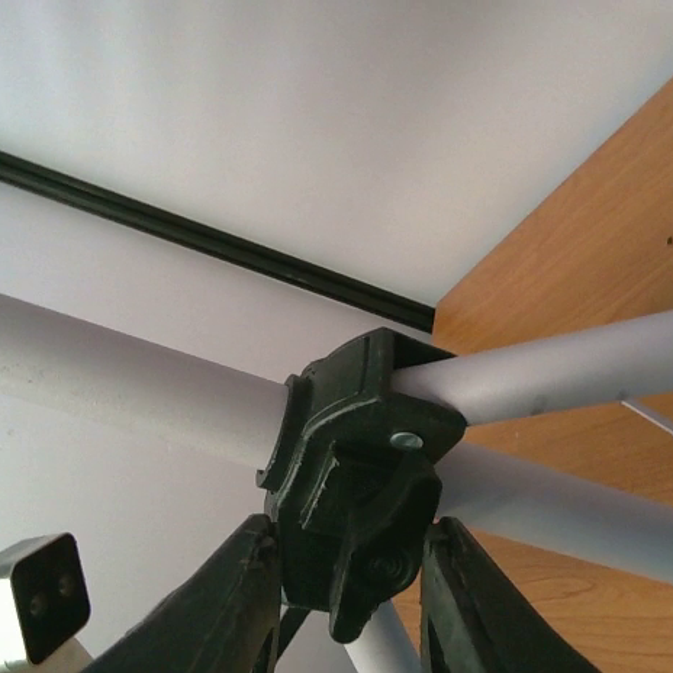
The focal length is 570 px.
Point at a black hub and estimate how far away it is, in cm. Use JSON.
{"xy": [354, 463], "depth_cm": 9.9}
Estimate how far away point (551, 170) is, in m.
0.558
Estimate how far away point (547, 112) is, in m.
0.502
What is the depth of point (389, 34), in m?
0.470
